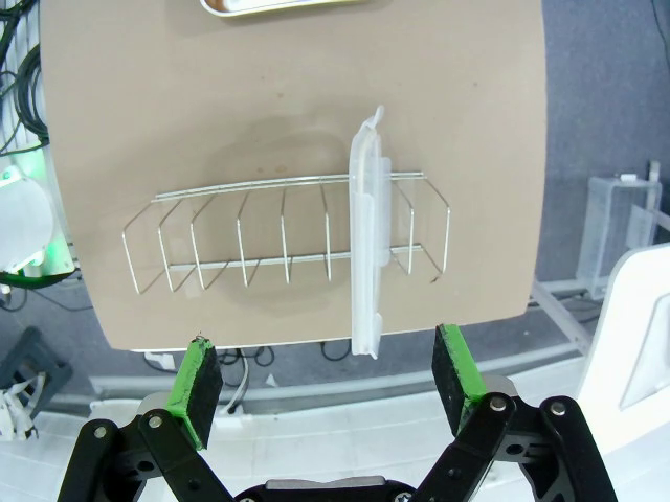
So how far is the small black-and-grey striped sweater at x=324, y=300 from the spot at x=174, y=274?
not in frame
What depth does the camera see the rack at x=282, y=235 at?
approximately 41.5 cm
Based on this photo, what's the distance between the spot at x=523, y=168 and the spot at x=92, y=163?
approximately 51.1 cm
Would you say the spot at x=103, y=261 is behind the spot at x=577, y=372, depth-wise, from the camera's view? Write 1 for yes and 0 for no.
0
